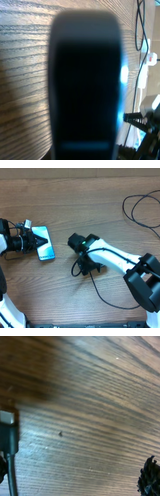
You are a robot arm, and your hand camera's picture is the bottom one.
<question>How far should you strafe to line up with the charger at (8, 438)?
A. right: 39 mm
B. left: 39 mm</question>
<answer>B</answer>
